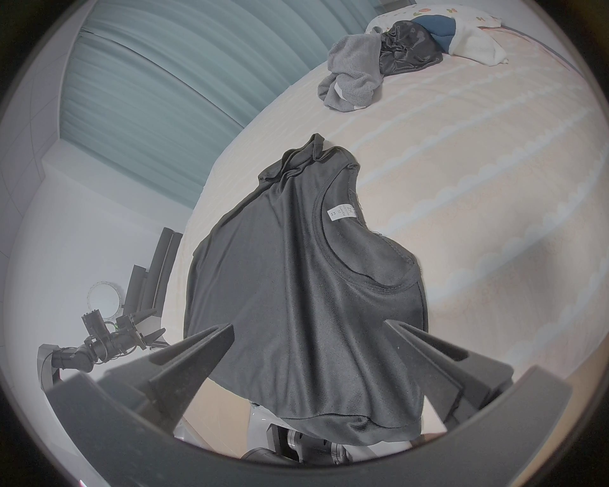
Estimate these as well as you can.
1. I need to know: is the surface at (311, 301) nearer the camera than the surface at (281, 219) is?
A. No
B. Yes
B.
2. Depth reading at the surface at (390, 215)?
A. 159.0 centimetres
B. 74.0 centimetres
C. 34.5 centimetres
D. 16.1 centimetres
D.
3. The surface at (271, 249): more than 39 centimetres from the lens or not?
A. No
B. Yes
A.
4. Need depth of the surface at (419, 141) from the camera.
A. 24.0 centimetres
B. 16.1 centimetres
B.
